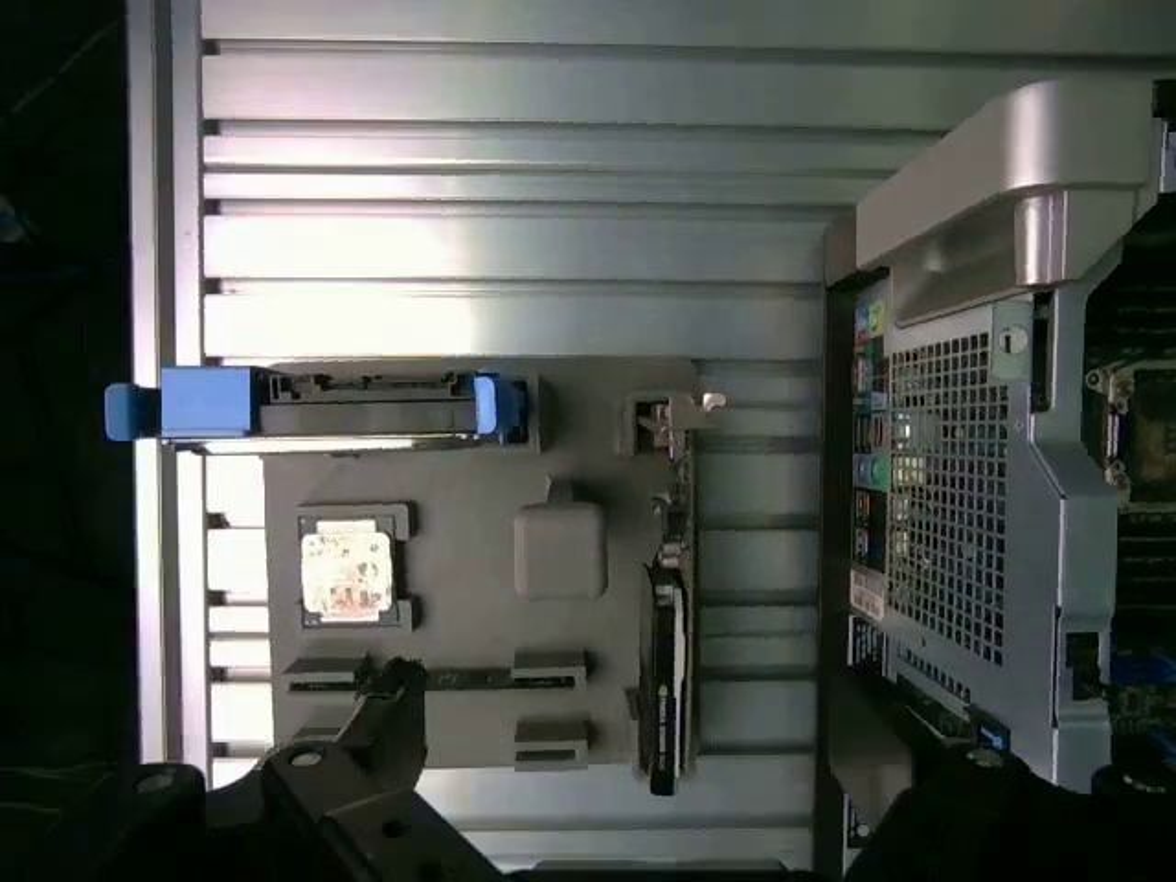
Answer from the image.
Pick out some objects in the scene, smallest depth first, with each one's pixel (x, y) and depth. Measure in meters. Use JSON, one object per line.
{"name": "silver computer case", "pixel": [983, 258], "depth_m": 0.248}
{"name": "computer CPU chip", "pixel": [350, 561], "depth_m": 0.351}

